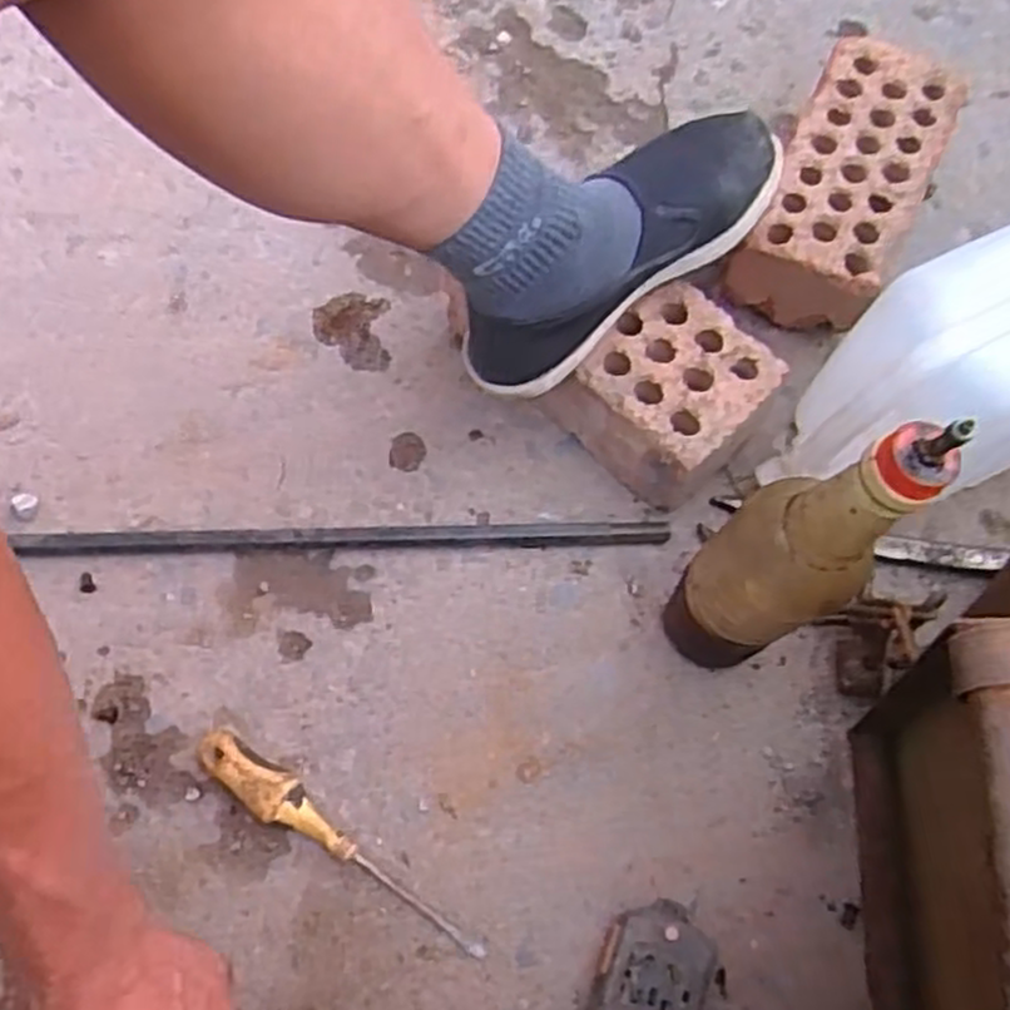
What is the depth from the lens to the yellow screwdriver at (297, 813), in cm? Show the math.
Edges: (219, 728), (471, 956)
Real span across the view ≈ 20.9 cm
Span in the image = √((471 − 219)² + (956 − 728)²) = 340 px
Focal length ≈ 950 px
Depth = focal length × real span / span in the image = 950 × 20.9 / 340 = 58.4 cm
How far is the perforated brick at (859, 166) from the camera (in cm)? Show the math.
Edges: (913, 52), (781, 326)
Real span across the view ≈ 24.4 cm
Span in the image = √((913 − 781)² + (326 − 52)²) = 304 px
Depth = focal length × real span / span in the image = 950 × 24.4 / 304 = 76.2 cm
